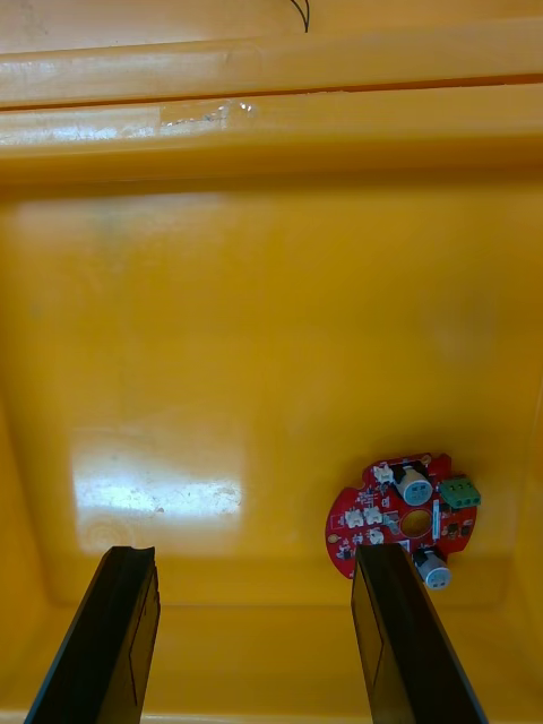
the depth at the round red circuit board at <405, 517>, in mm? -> approx. 252 millimeters
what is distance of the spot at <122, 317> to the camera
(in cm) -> approx. 23.3 centimeters
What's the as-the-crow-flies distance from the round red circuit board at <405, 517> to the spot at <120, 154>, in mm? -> approx. 231 millimeters
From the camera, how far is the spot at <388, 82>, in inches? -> approx. 5.4 inches
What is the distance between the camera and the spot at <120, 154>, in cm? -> approx. 15.2 centimeters
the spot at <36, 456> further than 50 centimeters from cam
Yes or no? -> no
